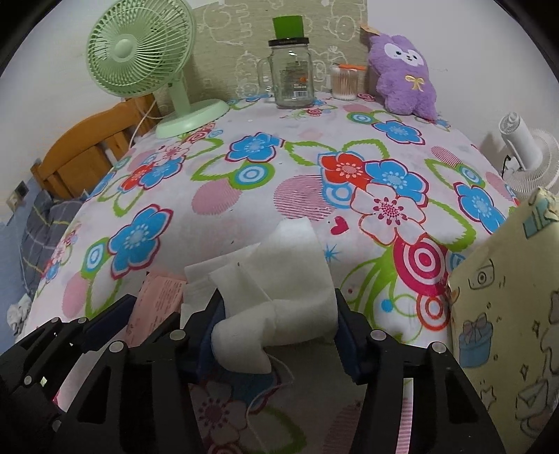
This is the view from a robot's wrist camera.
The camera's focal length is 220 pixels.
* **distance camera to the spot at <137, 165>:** 0.299 metres
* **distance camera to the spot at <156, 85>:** 0.250 metres
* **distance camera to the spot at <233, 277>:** 0.109 metres
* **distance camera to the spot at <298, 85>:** 0.303 metres
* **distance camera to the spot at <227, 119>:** 0.347 metres
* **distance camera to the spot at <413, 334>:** 0.103 metres
